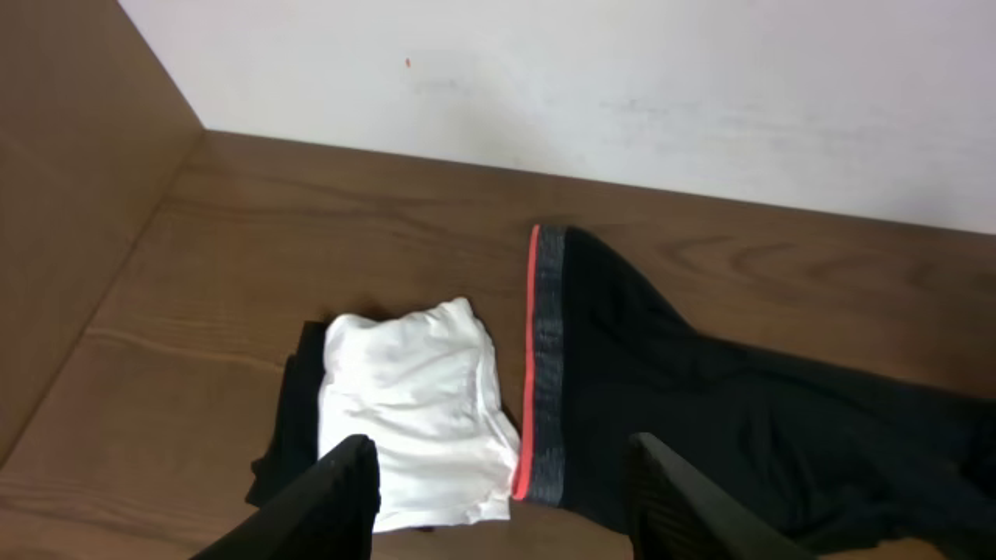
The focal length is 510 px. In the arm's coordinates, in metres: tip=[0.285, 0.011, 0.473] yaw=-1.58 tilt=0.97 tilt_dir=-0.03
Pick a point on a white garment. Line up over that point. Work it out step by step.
White garment: at (410, 386)
Going straight down, the gripper lands at: (482, 541)
Error right in the image ≈ -0.078 m
Error up in the image ≈ 0.140 m
Image right, in the arm's axes = (cos(yaw), sin(yaw)) = (cos(-1.58), sin(-1.58)) = (-0.009, -1.000)
Image up, in the arm's axes = (-sin(yaw), cos(yaw)) = (1.000, -0.009)
Move = error right · image right + error up · image up = -0.078 · (-0.009, -1.000) + 0.140 · (1.000, -0.009) = (0.141, 0.077) m
New position = tip + move = (0.285, 0.011) + (0.141, 0.077) = (0.426, 0.088) m
Distance to move = √(0.141² + 0.077²) = 0.161 m
Lined up already (within 0.02 m)? 0.161 ≥ 0.02, so no
